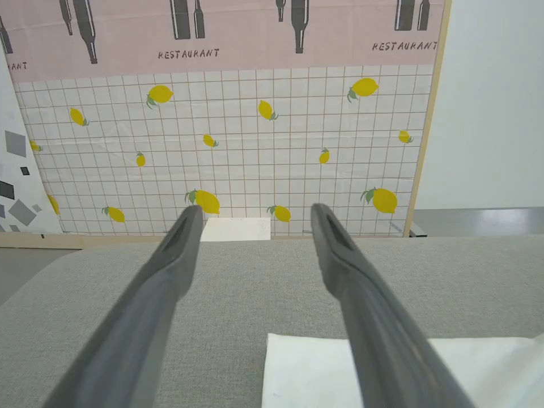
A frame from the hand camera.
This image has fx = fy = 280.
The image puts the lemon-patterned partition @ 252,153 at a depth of 87.6 cm.
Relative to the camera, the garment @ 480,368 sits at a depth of 24.3 cm.
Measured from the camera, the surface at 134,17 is 69.7 cm away.
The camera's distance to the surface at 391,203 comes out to 95.5 cm.
